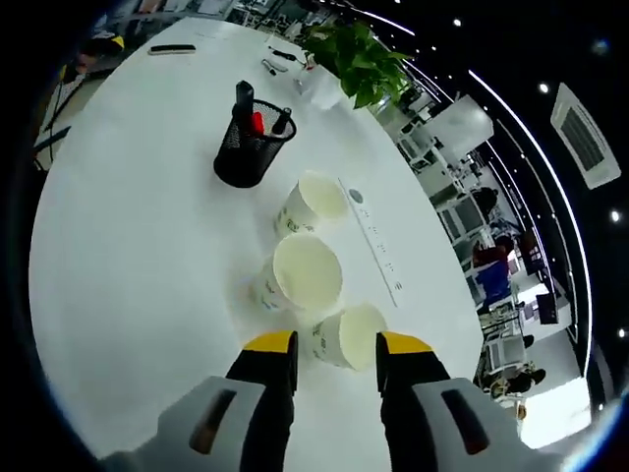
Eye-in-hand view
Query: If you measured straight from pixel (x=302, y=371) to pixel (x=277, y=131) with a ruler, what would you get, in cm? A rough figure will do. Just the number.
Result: 27
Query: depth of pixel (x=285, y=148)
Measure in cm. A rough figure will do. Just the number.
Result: 36
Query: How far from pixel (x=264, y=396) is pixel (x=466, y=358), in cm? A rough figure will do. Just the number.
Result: 73
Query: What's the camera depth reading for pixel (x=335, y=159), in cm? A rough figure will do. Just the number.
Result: 47
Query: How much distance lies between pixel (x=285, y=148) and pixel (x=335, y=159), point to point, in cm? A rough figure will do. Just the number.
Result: 14
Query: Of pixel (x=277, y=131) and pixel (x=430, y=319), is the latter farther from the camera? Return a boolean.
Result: true
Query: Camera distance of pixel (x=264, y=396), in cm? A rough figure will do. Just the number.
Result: 5
